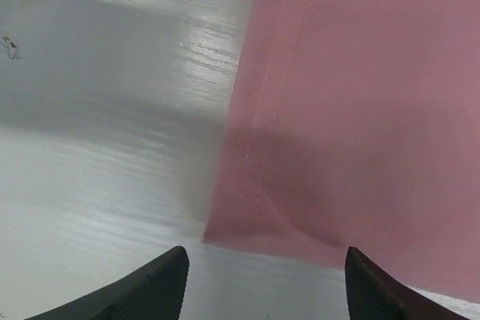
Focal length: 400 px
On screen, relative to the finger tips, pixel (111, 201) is higher.
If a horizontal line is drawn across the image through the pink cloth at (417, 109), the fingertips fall below it.
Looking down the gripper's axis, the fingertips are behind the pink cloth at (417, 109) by 40 mm.
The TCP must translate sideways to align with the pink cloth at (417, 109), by 57 mm right.
